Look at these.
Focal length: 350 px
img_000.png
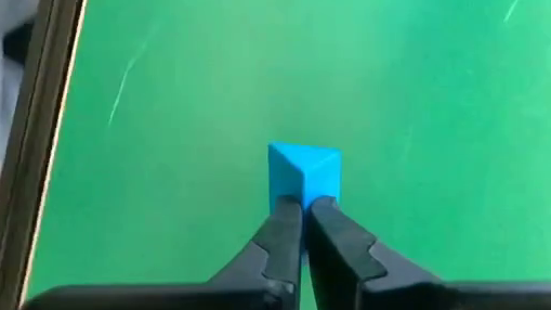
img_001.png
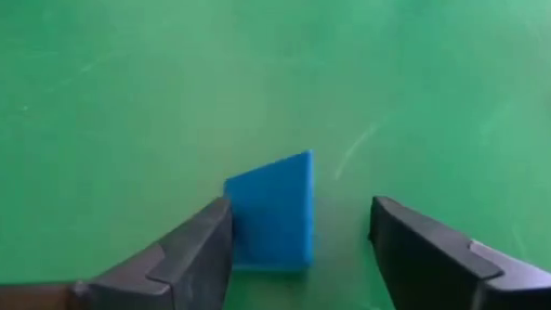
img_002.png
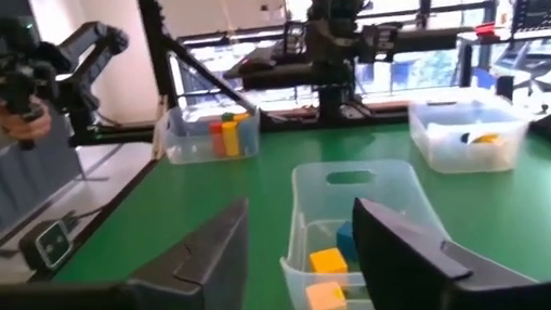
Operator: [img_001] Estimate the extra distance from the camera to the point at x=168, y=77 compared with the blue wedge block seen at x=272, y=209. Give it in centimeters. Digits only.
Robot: 3.8
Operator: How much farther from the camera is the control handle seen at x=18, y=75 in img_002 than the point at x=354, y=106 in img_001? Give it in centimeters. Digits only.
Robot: 37.2
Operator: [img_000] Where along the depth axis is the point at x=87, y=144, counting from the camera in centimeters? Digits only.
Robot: 16.0
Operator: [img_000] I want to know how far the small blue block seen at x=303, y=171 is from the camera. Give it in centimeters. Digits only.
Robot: 10.1
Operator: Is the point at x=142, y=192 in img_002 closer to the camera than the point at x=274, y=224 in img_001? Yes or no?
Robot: no
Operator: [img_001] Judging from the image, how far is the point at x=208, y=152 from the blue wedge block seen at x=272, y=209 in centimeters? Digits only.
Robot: 3.8
